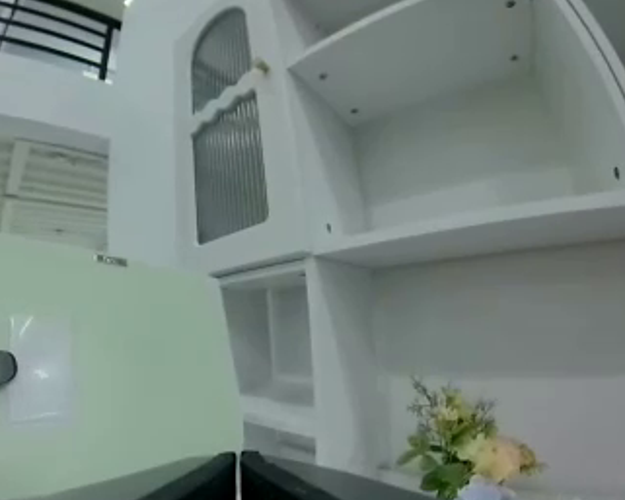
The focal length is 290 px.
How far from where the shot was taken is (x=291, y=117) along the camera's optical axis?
0.440m

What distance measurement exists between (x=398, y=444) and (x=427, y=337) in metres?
0.230

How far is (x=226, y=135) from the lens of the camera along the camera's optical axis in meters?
0.516

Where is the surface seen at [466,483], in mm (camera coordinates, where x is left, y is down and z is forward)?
(-223, 291, 307)

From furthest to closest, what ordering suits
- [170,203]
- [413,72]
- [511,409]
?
1. [170,203]
2. [413,72]
3. [511,409]

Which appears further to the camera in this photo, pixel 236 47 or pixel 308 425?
pixel 236 47

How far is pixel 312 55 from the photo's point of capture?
0.450m

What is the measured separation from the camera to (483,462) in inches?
12.16

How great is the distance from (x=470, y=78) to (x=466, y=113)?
0.066 m

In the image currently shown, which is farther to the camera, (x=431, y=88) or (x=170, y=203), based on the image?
(x=170, y=203)

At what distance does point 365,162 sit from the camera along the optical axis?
650mm

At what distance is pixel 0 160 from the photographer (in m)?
1.422

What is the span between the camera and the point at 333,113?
1.963 ft

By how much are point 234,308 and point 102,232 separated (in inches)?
138.34

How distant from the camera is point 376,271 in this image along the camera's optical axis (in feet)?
2.002

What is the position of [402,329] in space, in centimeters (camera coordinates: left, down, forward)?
(-17.9, 15.1, 56.8)

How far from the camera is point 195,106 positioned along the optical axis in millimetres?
581

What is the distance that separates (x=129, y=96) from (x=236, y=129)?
1445 millimetres

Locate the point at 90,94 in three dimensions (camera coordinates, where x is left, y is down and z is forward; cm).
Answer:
(129.4, -104.6, 144.2)

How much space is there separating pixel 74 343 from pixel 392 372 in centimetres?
55.1

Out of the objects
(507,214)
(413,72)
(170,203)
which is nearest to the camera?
(507,214)

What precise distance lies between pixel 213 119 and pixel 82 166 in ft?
7.220

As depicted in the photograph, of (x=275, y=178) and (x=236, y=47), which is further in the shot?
(x=236, y=47)
